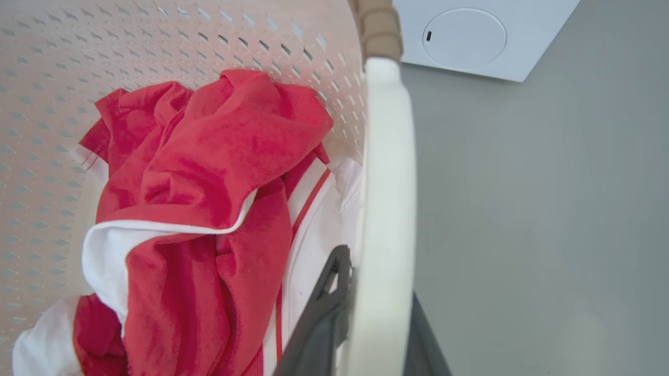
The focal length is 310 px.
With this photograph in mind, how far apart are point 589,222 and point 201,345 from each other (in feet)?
1.621

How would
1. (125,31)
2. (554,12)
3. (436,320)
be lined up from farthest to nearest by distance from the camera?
(436,320)
(554,12)
(125,31)

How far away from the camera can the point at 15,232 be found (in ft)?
0.698

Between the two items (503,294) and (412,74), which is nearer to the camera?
(503,294)

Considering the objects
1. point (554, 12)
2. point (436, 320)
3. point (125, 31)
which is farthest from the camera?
point (436, 320)

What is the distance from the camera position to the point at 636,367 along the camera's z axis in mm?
346

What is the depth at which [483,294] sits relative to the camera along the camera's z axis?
1.318ft

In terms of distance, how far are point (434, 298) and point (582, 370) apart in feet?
0.692

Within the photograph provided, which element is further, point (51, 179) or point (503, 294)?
point (503, 294)

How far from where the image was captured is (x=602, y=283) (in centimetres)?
37.6

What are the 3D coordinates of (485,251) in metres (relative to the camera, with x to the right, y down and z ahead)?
(0.215, 0.091, 0.415)

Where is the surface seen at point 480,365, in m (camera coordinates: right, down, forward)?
(0.195, 0.239, 0.383)

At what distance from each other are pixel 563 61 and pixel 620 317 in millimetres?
393

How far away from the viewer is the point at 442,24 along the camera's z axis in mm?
390

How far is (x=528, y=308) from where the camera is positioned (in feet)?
1.268

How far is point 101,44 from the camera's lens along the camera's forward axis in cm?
20.2

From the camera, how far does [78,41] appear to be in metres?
0.202

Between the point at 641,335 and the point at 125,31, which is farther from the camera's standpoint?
the point at 641,335

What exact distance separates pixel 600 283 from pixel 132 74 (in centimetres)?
56.2

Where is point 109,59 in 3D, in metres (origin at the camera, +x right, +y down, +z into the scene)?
(-0.148, -0.084, 0.209)

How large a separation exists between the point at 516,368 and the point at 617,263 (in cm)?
20.2

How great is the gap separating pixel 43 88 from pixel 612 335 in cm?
64.3

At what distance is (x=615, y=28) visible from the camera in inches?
18.49
